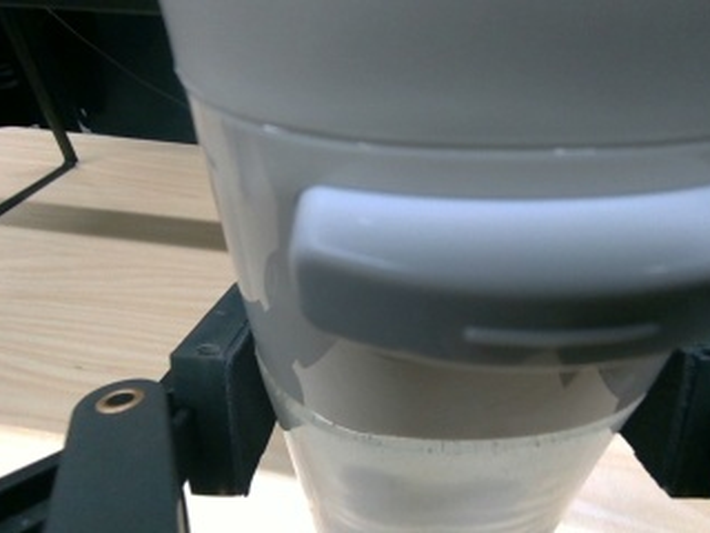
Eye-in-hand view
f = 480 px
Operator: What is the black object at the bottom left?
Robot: It is part of the gripper, with a black jaw.
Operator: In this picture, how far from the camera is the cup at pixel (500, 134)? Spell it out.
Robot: four centimetres
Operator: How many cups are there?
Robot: Just one.
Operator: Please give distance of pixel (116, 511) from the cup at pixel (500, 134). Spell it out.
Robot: five centimetres
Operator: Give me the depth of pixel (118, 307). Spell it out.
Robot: thirty-six centimetres
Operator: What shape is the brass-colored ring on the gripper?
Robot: Round
